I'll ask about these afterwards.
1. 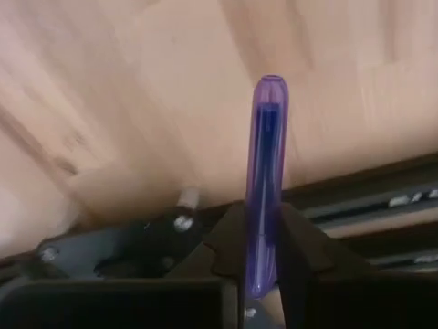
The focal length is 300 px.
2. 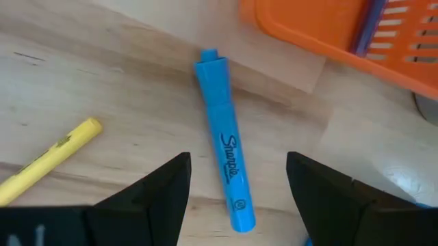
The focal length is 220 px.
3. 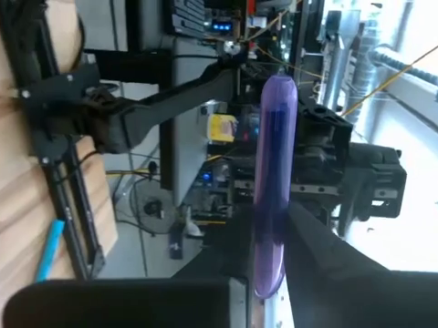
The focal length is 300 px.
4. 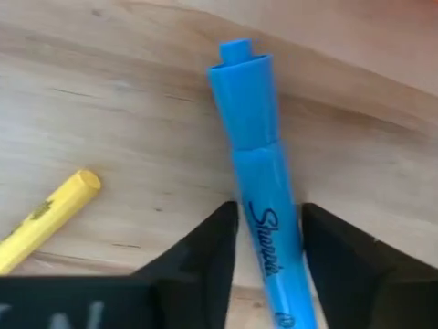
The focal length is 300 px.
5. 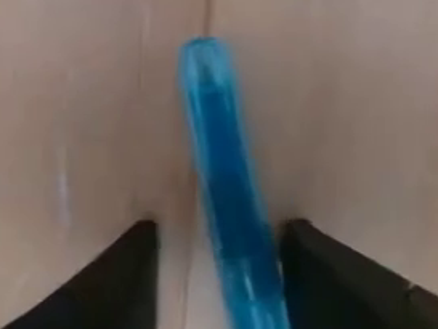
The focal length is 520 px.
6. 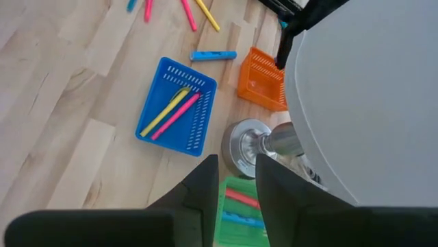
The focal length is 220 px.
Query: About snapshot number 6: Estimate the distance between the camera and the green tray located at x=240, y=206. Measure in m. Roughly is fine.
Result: The green tray located at x=240, y=206 sits about 0.45 meters away.
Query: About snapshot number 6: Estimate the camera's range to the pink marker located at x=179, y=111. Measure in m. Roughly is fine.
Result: Its depth is about 0.43 meters.
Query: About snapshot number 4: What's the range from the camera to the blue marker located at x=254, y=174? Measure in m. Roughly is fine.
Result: It's about 0.08 meters away.
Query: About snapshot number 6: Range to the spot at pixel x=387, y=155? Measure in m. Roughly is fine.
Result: I'd say 0.16 meters.
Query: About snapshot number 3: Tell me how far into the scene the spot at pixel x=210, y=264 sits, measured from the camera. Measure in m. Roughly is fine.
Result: It's about 0.06 meters away.
